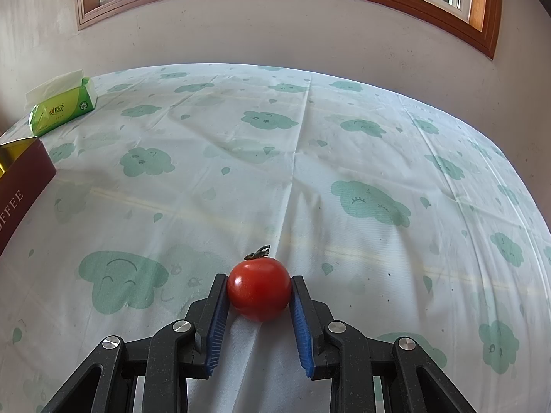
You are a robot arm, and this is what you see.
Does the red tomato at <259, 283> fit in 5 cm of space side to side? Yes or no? yes
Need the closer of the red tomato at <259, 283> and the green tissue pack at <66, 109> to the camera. the red tomato
